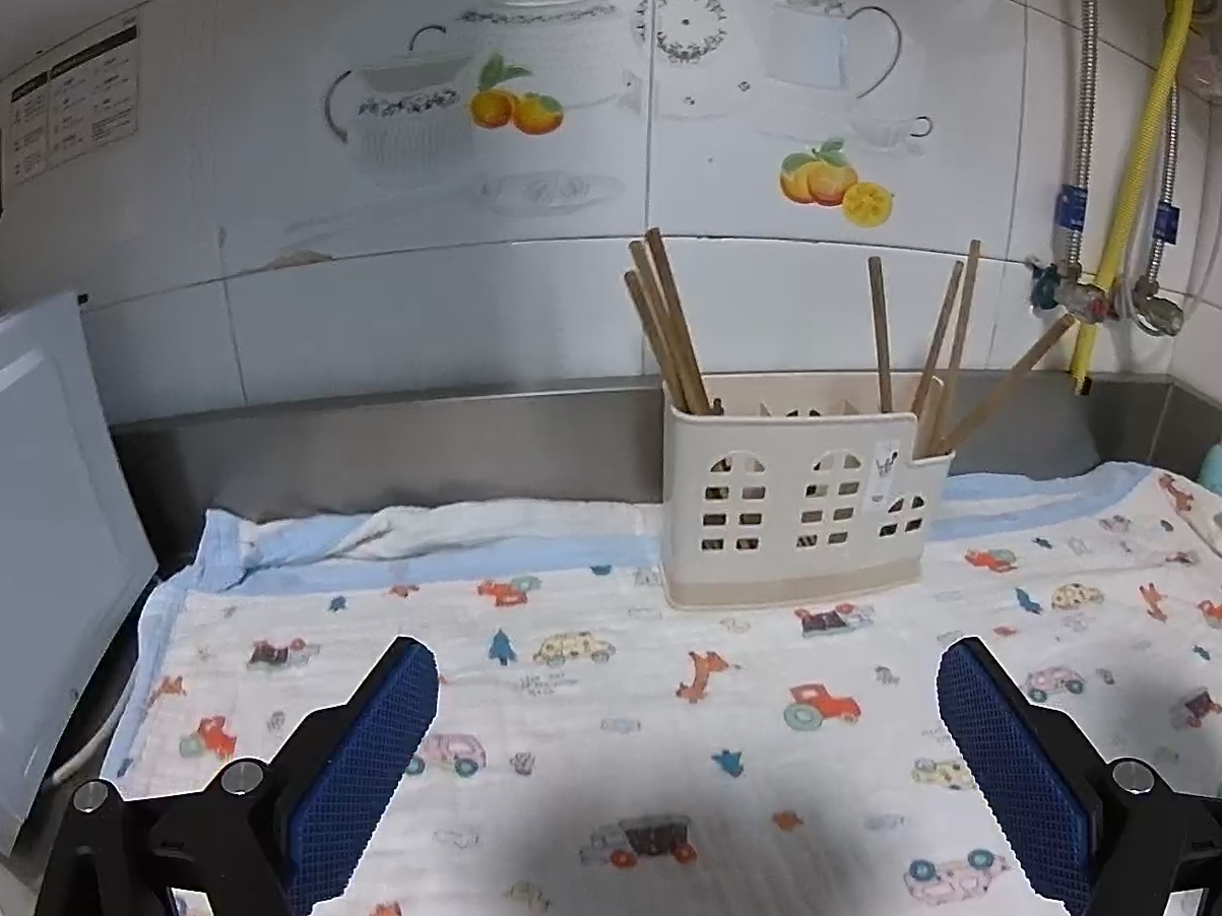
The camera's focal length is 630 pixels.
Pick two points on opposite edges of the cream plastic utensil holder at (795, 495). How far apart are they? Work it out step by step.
True size: about 15.5 cm
Edge pixels: (805, 373), (808, 601)
Size in the image = sqrt((808 - 805)^2 + (601 - 373)^2) = 228 px
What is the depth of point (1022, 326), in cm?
53.9
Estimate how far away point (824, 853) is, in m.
0.255
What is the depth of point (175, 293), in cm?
35.7
